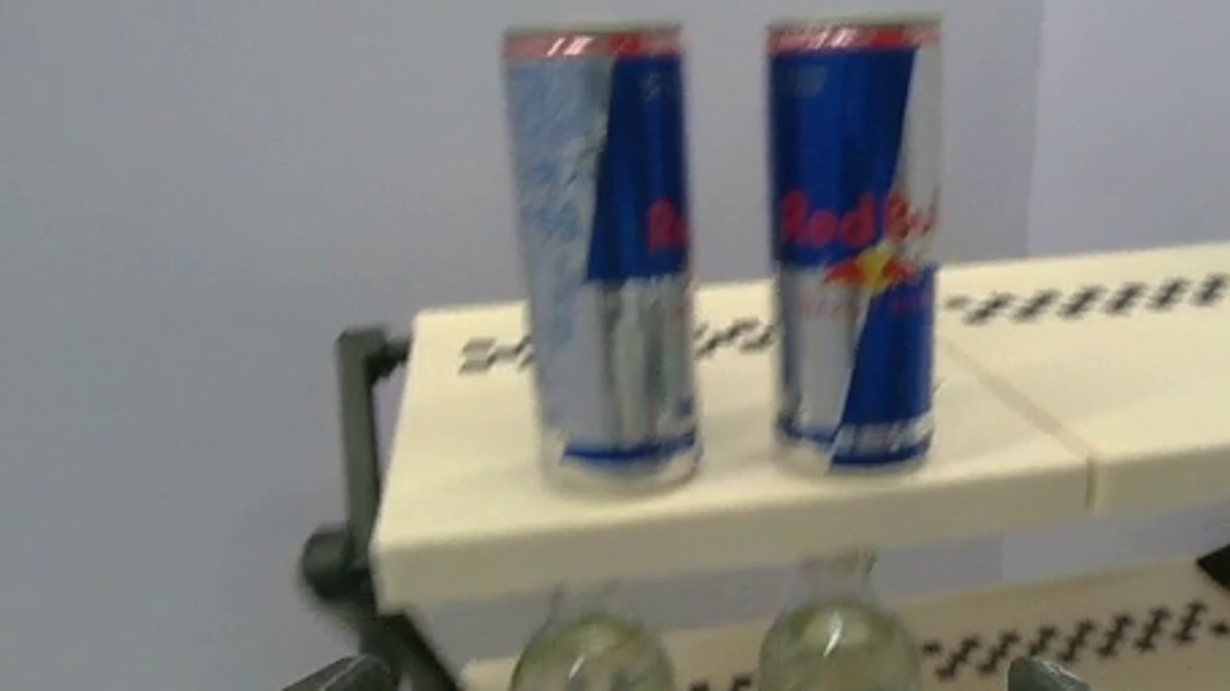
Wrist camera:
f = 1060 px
I want to know how far the cans is from the camera. (in millimetres) A rough figure will do. Number only.
=> 297
how wide would u say one of the cans is
(in millimetres) A rough figure will do. Number only.
=> 48
I need the length of one of the cans. (in millimetres) A rough figure will do. Number only.
=> 128
